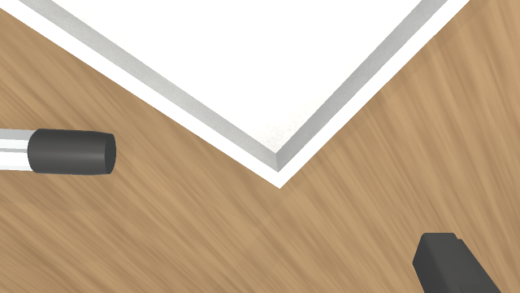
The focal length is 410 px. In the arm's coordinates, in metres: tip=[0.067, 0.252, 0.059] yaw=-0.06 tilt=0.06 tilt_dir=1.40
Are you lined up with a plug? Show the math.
Plug: at (58, 151)
Spot straight below the gripper: (214, 128)
Offset right in the picture ~ -0.048 m
Offset up in the picture ~ -0.001 m
Picture right, in the arm's axes = (cos(yaw), sin(yaw)) = (cos(-0.06), sin(-0.06)) = (0.998, -0.060)
Picture up, in the arm's axes = (-sin(yaw), cos(yaw)) = (0.060, 0.998)
Move = offset right * picture right + offset up * picture up = -0.048 * (0.998, -0.060) + (-0.001) * (0.060, 0.998) = (-0.048, 0.002) m
New position = tip + move = (0.067, 0.252) + (-0.048, 0.002) = (0.019, 0.254) m
Distance to move = sqrt((-0.048)**2 + 0.002**2) = 0.048 m
Lined up (within 0.02 m)? 0.048 >= 0.02, so no
